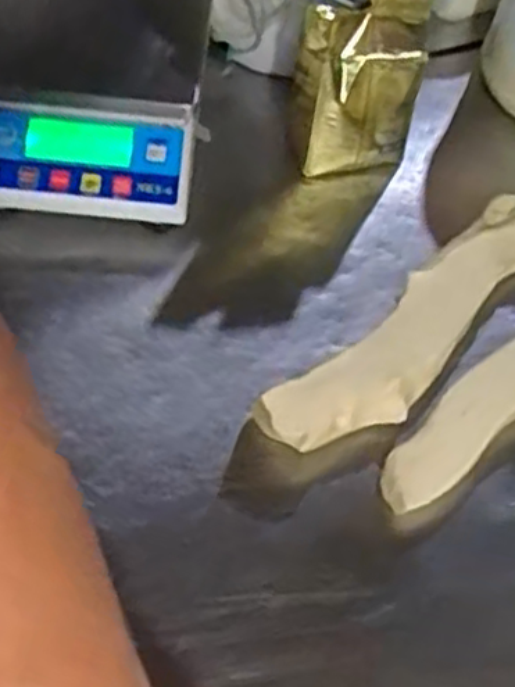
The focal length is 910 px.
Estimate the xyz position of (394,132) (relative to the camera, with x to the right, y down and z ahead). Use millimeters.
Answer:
(114, -176, 753)

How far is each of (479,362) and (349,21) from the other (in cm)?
27.1

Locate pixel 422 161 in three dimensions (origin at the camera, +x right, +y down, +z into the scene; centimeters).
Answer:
(14.9, -16.4, 81.6)

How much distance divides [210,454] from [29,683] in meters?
0.349

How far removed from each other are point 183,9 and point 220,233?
0.683 feet

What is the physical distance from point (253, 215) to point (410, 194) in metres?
0.142

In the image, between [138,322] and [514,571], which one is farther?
[138,322]

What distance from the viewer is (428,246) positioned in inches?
29.52

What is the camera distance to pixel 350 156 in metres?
0.771

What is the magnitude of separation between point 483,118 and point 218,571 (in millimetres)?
482

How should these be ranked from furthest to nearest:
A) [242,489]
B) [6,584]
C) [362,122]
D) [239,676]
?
1. [362,122]
2. [242,489]
3. [239,676]
4. [6,584]

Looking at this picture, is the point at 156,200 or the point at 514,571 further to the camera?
the point at 156,200

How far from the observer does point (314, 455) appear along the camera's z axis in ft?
2.047

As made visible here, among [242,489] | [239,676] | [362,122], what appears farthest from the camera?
[362,122]

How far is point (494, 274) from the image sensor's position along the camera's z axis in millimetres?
721

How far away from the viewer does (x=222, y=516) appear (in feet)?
1.996

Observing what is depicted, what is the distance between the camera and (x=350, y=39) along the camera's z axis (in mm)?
676

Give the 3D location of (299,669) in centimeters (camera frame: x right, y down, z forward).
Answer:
(2.5, 19.8, 55.2)

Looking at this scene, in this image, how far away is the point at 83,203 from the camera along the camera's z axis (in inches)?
27.72

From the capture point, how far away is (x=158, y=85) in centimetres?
71.4

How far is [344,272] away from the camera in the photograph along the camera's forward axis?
0.726m

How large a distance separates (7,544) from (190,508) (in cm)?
31.4
